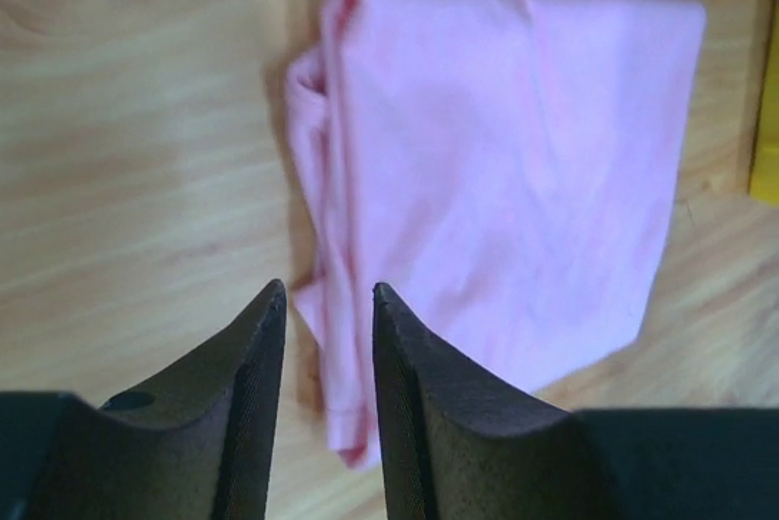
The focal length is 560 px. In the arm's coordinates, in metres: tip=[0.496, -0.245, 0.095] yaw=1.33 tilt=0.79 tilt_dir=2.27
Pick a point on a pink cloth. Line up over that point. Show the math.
Pink cloth: at (485, 137)
Spot straight below the gripper: (225, 232)
Error right in the image ~ 0.112 m
Error up in the image ~ 0.033 m
Image right, in the arm's axes = (cos(yaw), sin(yaw)) = (cos(1.33), sin(1.33)) = (0.238, 0.971)
Image up, in the arm's axes = (-sin(yaw), cos(yaw)) = (-0.971, 0.238)
Move = error right * image right + error up * image up = 0.112 * (0.238, 0.971) + 0.033 * (-0.971, 0.238) = (-0.005, 0.117) m
New position = tip + move = (0.496, -0.245) + (-0.005, 0.117) = (0.491, -0.128) m
Distance to move = sqrt((-0.005)**2 + 0.117**2) = 0.117 m
Already lined up (within 0.02 m)? 0.117 >= 0.02, so no
